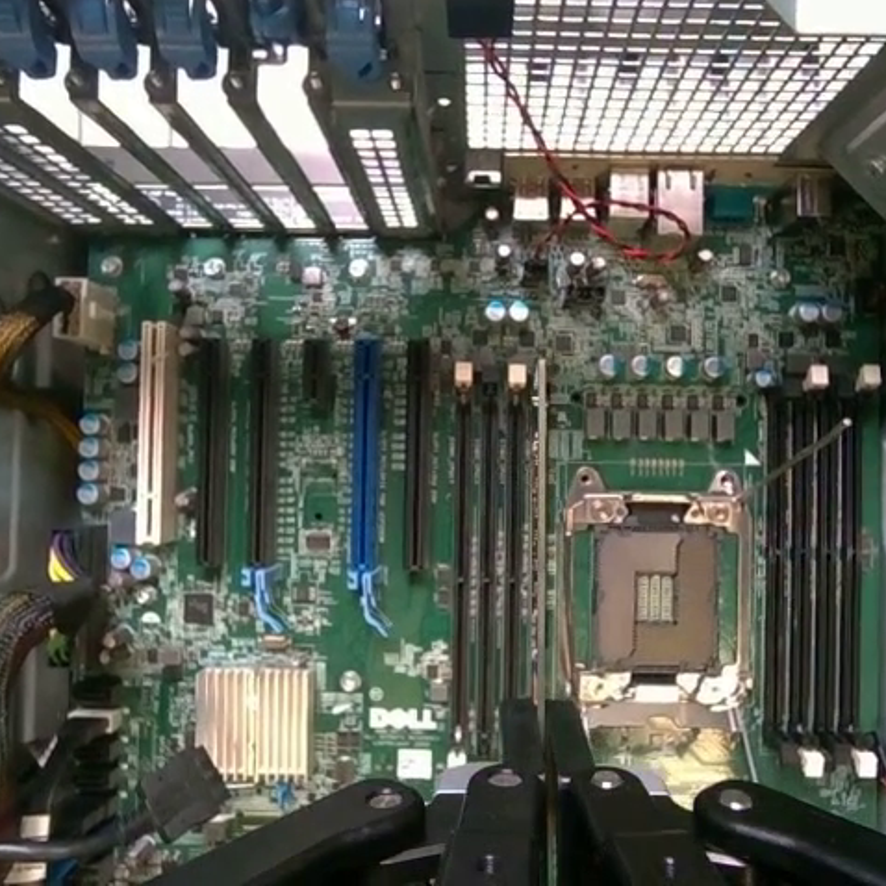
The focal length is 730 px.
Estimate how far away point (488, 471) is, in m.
0.292
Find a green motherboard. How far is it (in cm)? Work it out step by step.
Pixel: (436, 482)
Opposite edges: (112, 559), (877, 535)
Size in the image = √((877 − 112)² + (559 − 535)²) = 765 px
True size ≈ 30.4 cm
Distance from the camera = focal length × true size ÷ size in the image = 730 × 30.4 ÷ 765 = 29.0 cm
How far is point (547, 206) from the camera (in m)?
0.281
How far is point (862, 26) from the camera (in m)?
0.159
